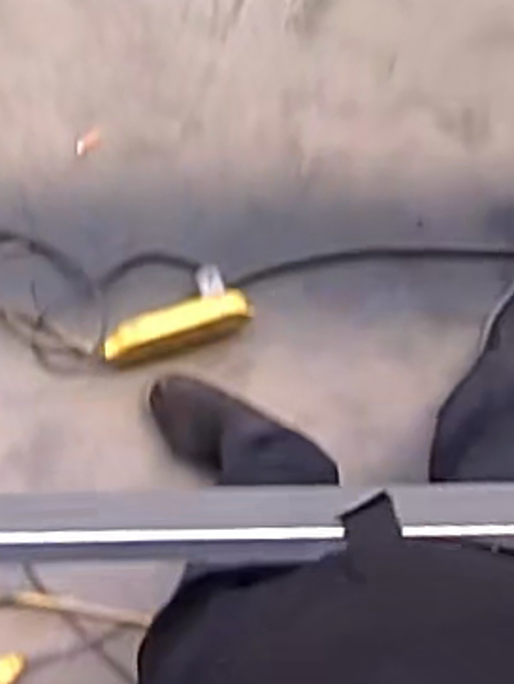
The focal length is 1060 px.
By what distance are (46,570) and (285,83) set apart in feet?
2.391

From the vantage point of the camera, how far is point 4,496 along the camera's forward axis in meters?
1.414

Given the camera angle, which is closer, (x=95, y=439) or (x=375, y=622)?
(x=375, y=622)

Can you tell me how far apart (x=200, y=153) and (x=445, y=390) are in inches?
17.44

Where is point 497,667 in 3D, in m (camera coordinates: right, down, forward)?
(0.095, 0.129, 0.433)

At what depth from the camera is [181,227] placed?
4.553ft

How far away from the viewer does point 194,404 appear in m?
1.385

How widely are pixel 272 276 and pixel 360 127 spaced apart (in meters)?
0.227

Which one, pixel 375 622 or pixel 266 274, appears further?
pixel 266 274

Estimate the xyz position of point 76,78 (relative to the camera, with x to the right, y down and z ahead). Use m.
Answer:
(-0.232, -0.339, 1.351)

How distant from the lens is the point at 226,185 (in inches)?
54.60

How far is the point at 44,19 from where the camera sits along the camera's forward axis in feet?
4.372

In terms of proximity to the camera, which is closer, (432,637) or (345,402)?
(432,637)

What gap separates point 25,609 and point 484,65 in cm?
95.6

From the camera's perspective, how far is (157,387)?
1395mm

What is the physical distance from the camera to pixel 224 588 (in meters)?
0.696

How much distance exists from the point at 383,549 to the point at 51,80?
97.3 cm

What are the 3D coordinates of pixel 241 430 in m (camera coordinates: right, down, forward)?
(-0.020, 0.114, 1.372)

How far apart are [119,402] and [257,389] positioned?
7.17 inches

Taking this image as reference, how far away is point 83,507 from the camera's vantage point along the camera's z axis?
1415mm

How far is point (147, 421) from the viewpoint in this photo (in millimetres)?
1397
